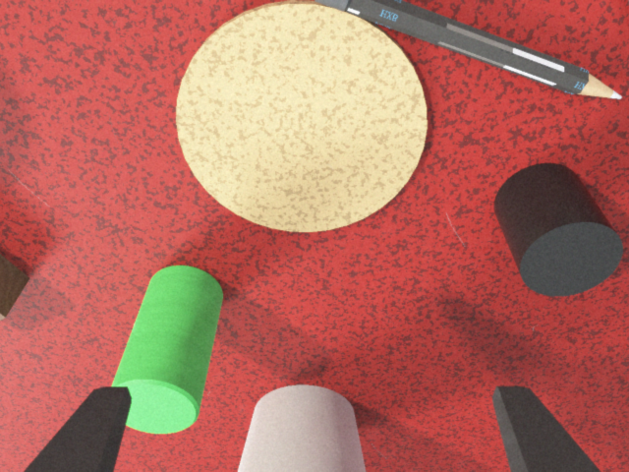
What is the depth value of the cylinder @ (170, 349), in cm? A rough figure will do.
Approximately 21 centimeters
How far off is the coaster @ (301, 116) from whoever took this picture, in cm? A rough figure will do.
Approximately 19 centimeters
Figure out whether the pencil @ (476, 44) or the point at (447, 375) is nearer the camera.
The pencil @ (476, 44)
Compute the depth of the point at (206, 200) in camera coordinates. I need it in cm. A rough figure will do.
Approximately 22 centimeters
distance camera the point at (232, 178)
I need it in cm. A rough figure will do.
Approximately 21 centimeters
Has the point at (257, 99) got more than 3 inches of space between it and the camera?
Yes
